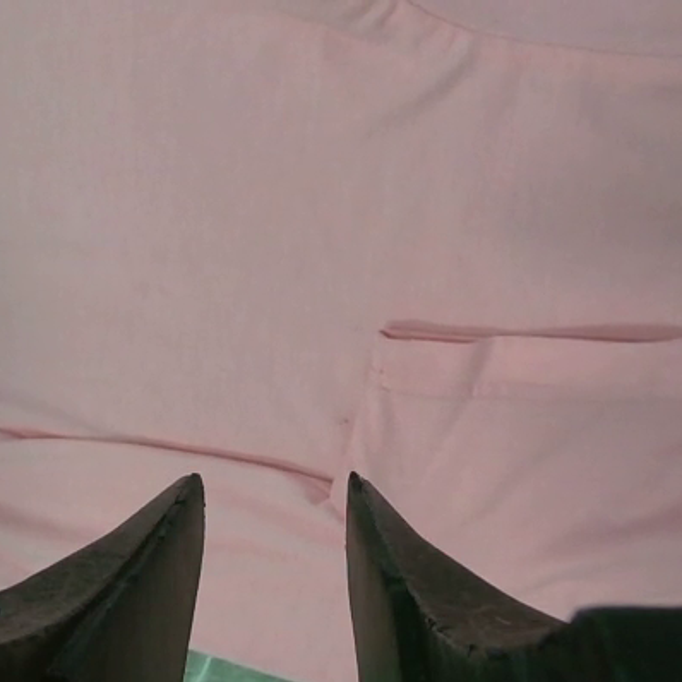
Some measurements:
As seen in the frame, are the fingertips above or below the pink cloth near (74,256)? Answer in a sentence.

In the frame, the fingertips are below the pink cloth near (74,256).

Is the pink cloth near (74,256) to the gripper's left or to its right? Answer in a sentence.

The pink cloth near (74,256) is positioned to the gripper's left.

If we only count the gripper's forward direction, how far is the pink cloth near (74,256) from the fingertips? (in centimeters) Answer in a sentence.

Looking down the gripper's axis, the fingertips are behind the pink cloth near (74,256) by 17.6 cm.

